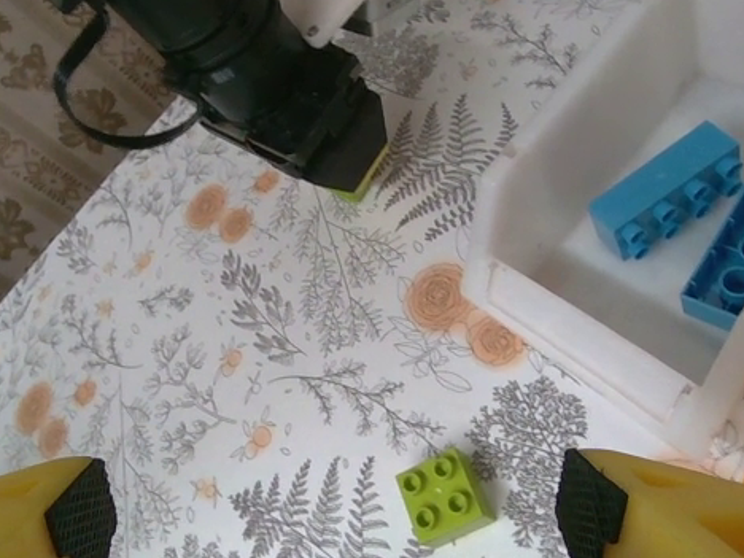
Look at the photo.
Find the distance between the green block at (441, 492) and the camera.
[1] 20 inches
[2] 69 inches
[3] 11 inches
[4] 37 inches
=> 3
how far is the green block at (441, 492) from the blue brick at (674, 189) in real life
[1] 7 inches
[2] 20 inches
[3] 4 inches
[4] 12 inches
=> 1
I'm wondering whether the green block at (441, 492) is less wide than 0.6 inches.
[1] No
[2] Yes
=> 1
